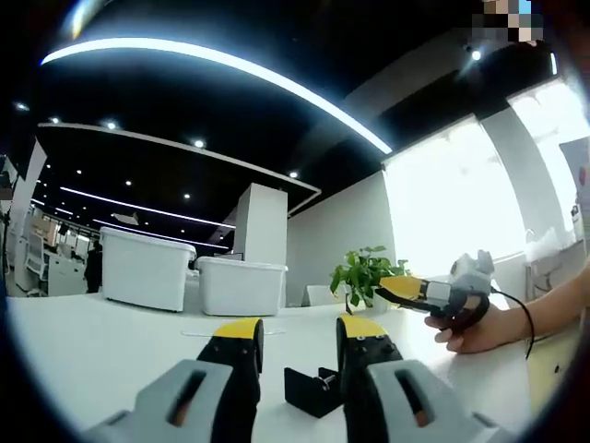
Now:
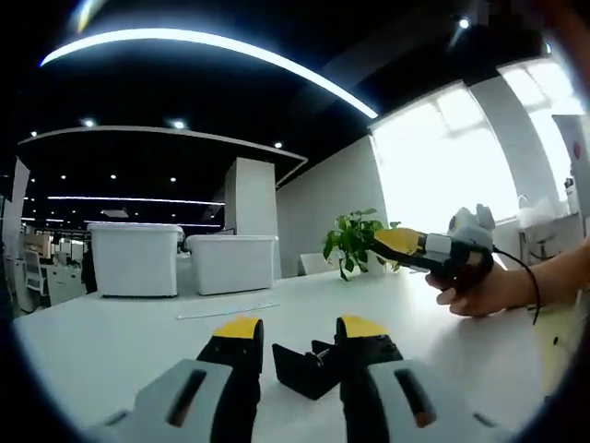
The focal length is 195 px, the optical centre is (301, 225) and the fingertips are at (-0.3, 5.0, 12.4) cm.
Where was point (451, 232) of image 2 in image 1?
[452, 276]
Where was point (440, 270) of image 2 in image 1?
[439, 313]
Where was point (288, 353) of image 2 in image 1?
[297, 375]
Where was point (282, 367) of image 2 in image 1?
[290, 388]
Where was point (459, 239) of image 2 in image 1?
[458, 286]
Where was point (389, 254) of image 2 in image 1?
[392, 298]
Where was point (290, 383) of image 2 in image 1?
[297, 402]
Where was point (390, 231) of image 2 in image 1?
[395, 276]
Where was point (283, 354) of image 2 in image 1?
[292, 376]
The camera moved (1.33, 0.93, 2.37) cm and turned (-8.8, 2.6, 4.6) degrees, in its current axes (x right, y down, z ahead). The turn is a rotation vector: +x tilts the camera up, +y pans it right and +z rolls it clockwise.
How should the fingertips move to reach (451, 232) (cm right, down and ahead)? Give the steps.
Match in image 1: (452, 276)
Lens distortion: too large to triangulate
Depth by eye ~ 22.1 cm
Right of the camera ~ 21.9 cm
Down from the camera ~ 1.0 cm
From the fingertips = (right, down, depth) - fingertips = (21.9, 1.0, 22.1) - (-0.3, 5.0, 12.4) = (22.2, -4.0, 9.7) cm
Would the fingertips close on that exact spot? no
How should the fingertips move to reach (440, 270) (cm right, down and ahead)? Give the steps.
Match in image 1: (439, 313)
Lens distortion: too large to triangulate
Depth by eye ~ 20.7 cm
Right of the camera ~ 18.7 cm
Down from the camera ~ 6.1 cm
From the fingertips = (right, down, depth) - fingertips = (18.7, 6.1, 20.7) - (-0.3, 5.0, 12.4) = (19.0, 1.1, 8.3) cm
Would the fingertips close on that exact spot? no
